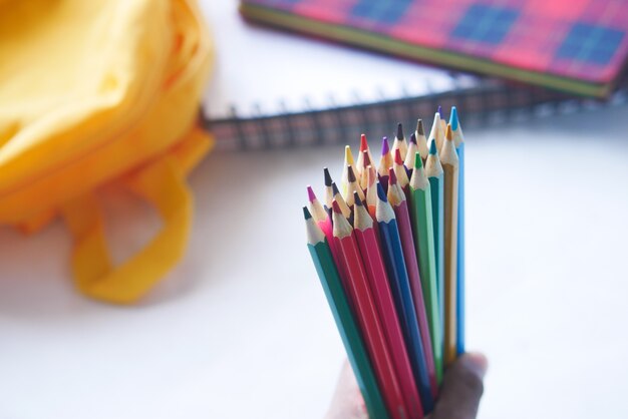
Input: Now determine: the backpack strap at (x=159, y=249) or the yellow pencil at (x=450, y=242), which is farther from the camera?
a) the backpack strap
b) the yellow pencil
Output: a) the backpack strap
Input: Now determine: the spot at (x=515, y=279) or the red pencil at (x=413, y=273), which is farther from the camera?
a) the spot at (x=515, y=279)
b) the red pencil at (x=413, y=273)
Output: a) the spot at (x=515, y=279)
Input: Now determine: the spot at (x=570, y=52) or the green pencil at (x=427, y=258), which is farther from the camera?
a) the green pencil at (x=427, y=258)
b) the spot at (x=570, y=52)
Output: b) the spot at (x=570, y=52)
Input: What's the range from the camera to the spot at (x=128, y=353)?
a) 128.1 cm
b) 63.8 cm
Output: b) 63.8 cm
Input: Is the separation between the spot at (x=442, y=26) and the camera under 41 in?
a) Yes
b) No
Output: a) Yes
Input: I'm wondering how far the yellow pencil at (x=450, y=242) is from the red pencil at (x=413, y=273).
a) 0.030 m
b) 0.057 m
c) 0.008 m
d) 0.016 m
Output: a) 0.030 m
